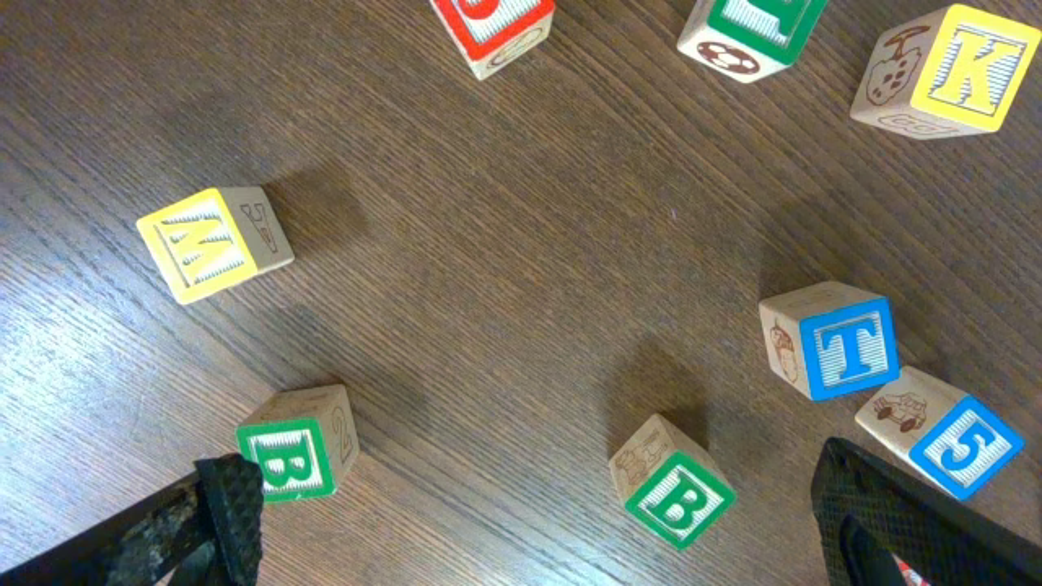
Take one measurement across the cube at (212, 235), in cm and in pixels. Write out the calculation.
Actual size ≈ 3.0 cm
Edge pixels: (195, 194), (234, 284)
Size in pixels = √((234 − 195)² + (284 − 194)²) = 98 px
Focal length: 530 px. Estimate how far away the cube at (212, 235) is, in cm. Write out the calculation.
Depth = focal length × actual size ÷ size in pixels = 530 × 3.0 ÷ 98 = 16.2 cm
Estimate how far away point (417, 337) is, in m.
0.206
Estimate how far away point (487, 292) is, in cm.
20.3
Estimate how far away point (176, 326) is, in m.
0.205
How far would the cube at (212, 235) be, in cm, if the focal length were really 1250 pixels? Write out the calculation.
Depth = focal length × actual size ÷ size in pixels = 1250 × 3.0 ÷ 98 = 38.3 cm
